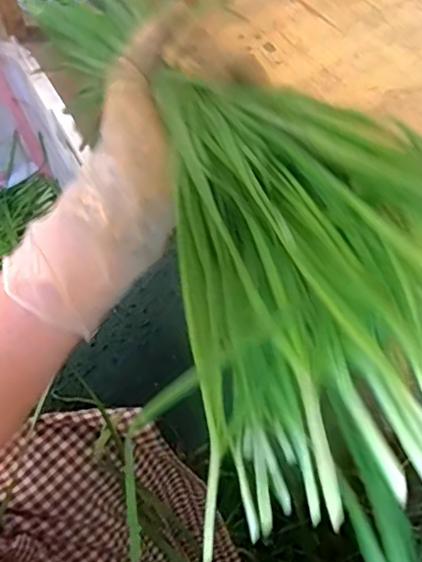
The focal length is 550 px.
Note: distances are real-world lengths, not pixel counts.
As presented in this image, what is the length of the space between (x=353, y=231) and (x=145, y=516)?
36.2 centimetres

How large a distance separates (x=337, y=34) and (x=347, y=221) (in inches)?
12.56

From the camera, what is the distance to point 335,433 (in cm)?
26.6

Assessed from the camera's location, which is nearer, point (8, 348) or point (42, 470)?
point (8, 348)

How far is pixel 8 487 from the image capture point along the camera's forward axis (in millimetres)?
438

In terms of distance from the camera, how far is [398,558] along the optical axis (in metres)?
0.253

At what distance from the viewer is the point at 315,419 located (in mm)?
267

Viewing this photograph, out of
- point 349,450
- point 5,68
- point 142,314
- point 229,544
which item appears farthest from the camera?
point 5,68

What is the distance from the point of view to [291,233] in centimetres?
24.9

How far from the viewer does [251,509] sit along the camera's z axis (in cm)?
26.9

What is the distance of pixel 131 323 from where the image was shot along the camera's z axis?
1.616 feet

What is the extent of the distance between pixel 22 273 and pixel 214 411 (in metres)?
0.133

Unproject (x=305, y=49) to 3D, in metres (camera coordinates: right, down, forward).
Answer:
(0.086, -0.210, 0.478)

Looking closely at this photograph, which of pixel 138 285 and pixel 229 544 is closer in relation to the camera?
pixel 138 285

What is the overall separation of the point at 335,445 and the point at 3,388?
0.177 m

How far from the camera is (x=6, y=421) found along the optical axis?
32.3 cm

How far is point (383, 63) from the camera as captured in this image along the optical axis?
475mm

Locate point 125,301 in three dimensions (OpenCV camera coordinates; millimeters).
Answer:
(-77, 17, 507)

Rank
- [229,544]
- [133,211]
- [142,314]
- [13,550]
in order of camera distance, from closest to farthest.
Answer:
[133,211] → [13,550] → [142,314] → [229,544]

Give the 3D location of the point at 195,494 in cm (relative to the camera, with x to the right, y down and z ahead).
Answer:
(-1.4, 19.7, 54.2)

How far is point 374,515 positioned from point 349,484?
1.6 cm

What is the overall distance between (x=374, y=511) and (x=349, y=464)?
21 millimetres

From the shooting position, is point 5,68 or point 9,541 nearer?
point 9,541
